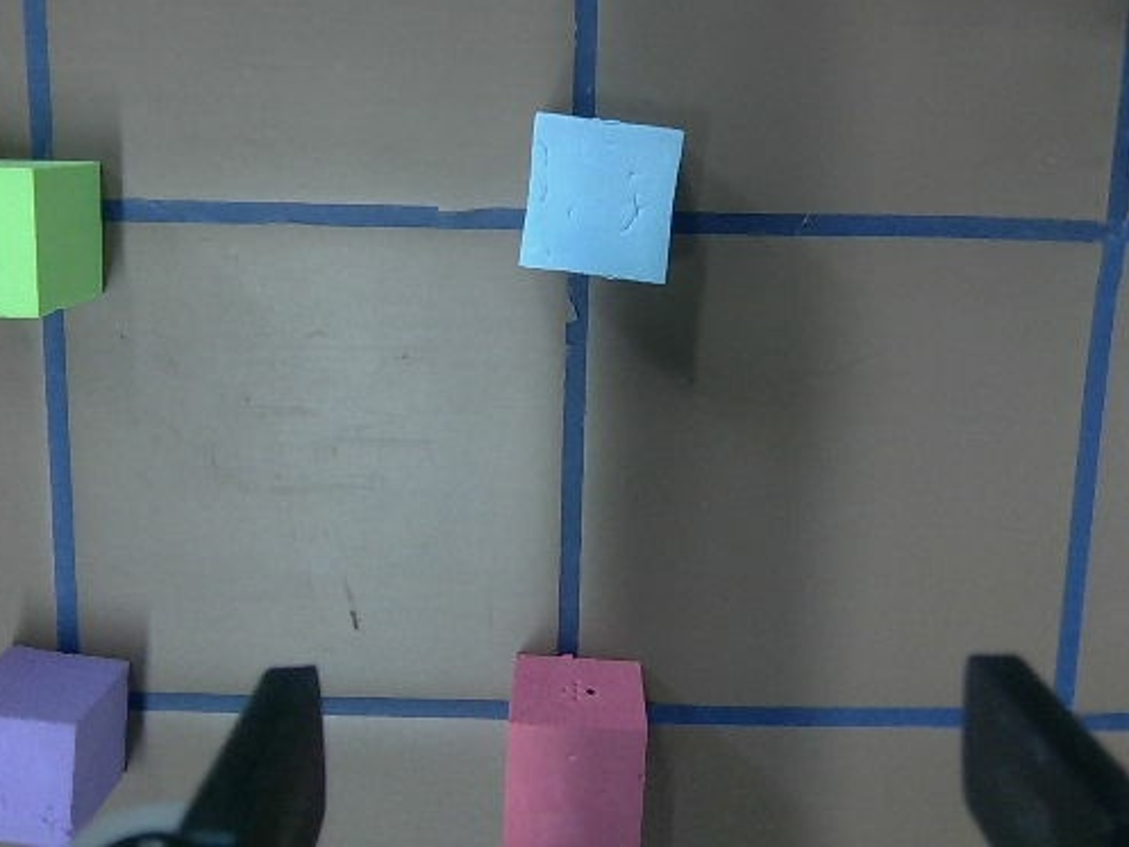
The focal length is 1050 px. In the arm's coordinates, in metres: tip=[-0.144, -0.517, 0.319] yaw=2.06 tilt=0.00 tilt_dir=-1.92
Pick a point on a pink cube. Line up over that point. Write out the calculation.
Pink cube: at (580, 716)
Spot straight below the gripper: (587, 353)
Gap right in the picture ≈ -0.007 m
Gap up in the picture ≈ -0.152 m
Picture right, in the arm's axes = (cos(yaw), sin(yaw)) = (cos(2.06), sin(2.06)) = (-0.470, 0.883)
Picture up, in the arm's axes = (-sin(yaw), cos(yaw)) = (-0.883, -0.470)
Move = gap right * picture right + gap up * picture up = -0.007 * (-0.470, 0.883) + (-0.152) * (-0.883, -0.470) = (0.138, 0.065) m
Goal = tip + move = (-0.144, -0.517) + (0.138, 0.065) = (-0.006, -0.452) m
Length of the move = sqrt(0.138^2 + 0.065^2) = 0.153 m
Lined up already (within 0.02 m)? 0.153 >= 0.02, so no
